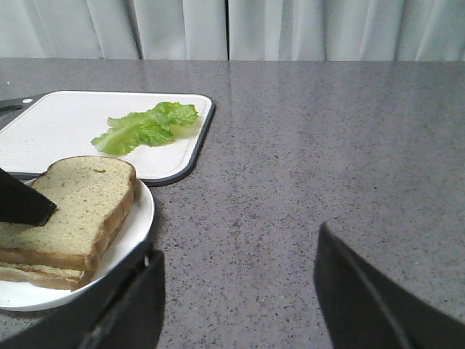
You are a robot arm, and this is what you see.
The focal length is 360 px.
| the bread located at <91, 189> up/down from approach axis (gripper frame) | Down by 8.0 cm |
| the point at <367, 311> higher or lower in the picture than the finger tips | Lower |
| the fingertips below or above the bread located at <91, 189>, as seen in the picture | Below |
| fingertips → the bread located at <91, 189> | 29.0 cm |
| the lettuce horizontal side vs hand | Left |
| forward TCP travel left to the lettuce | 39.2 cm |
